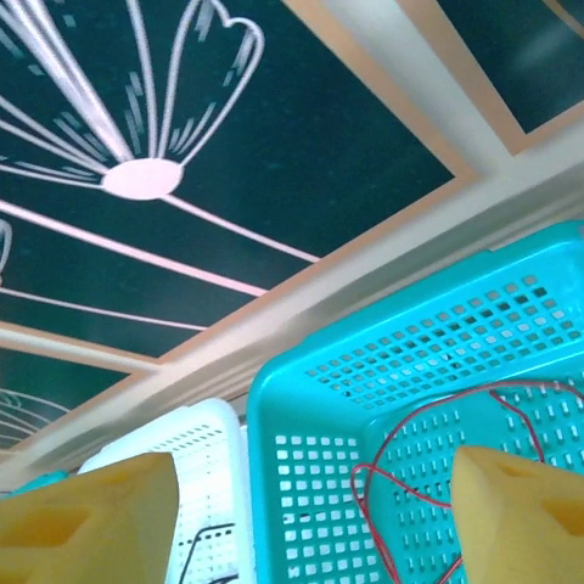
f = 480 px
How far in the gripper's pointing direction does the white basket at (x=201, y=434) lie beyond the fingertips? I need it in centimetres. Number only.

25.4

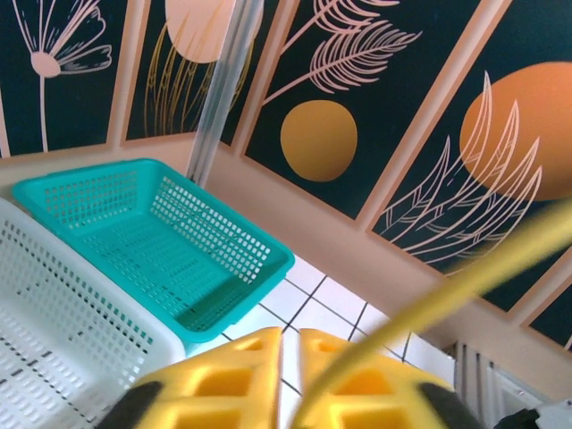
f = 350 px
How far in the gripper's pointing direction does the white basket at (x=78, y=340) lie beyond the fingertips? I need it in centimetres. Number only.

23.6

